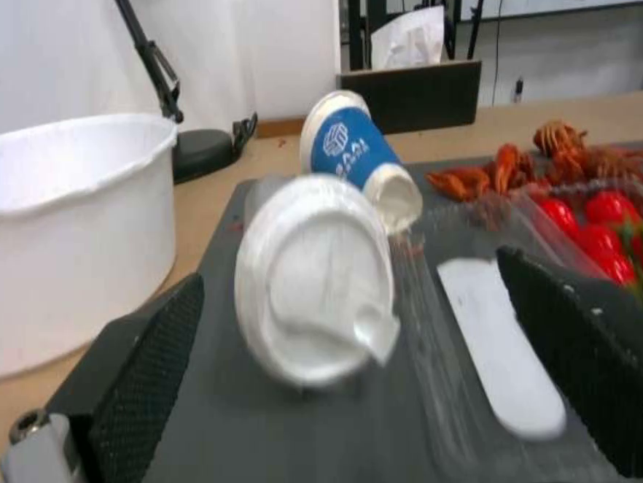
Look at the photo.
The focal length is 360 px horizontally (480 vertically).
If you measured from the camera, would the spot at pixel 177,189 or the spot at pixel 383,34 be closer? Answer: the spot at pixel 177,189
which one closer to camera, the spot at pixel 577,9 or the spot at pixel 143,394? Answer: the spot at pixel 143,394
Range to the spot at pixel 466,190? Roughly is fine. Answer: 37cm
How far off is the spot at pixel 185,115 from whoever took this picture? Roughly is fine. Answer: 70cm
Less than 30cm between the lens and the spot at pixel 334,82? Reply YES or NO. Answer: NO
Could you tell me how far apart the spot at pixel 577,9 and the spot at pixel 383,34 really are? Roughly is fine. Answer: 241cm
